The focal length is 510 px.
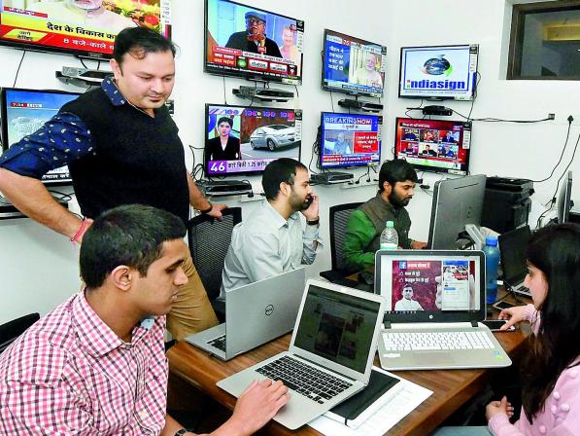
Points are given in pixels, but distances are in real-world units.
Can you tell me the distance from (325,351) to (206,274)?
4.21 feet

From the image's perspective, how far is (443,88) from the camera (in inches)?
172

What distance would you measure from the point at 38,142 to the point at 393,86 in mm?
3717

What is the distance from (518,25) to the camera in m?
4.20

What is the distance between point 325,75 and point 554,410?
3206 mm

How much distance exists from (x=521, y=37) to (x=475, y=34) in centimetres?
38

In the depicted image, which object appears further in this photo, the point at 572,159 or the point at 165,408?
the point at 572,159

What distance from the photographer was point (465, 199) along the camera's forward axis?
240 centimetres

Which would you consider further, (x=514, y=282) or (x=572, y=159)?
(x=572, y=159)

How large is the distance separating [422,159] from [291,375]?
3.53 meters

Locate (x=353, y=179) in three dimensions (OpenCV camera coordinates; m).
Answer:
(0.56, -0.34, 4.50)

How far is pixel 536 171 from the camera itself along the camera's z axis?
4.07 meters

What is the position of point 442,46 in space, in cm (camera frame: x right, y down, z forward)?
(130, -146, 434)

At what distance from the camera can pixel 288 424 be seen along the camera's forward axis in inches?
47.0

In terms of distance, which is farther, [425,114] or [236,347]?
[425,114]

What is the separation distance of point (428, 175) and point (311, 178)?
1.23 meters

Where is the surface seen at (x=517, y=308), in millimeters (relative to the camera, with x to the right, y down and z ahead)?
(837, 331, 1872)

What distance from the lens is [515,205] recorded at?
3.14 meters

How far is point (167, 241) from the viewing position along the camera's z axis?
3.70ft

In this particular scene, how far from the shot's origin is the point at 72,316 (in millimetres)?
1056

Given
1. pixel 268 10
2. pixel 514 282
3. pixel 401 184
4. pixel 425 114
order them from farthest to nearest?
pixel 425 114 > pixel 268 10 > pixel 401 184 > pixel 514 282

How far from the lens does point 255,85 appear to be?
11.9 feet

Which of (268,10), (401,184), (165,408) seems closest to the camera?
(165,408)
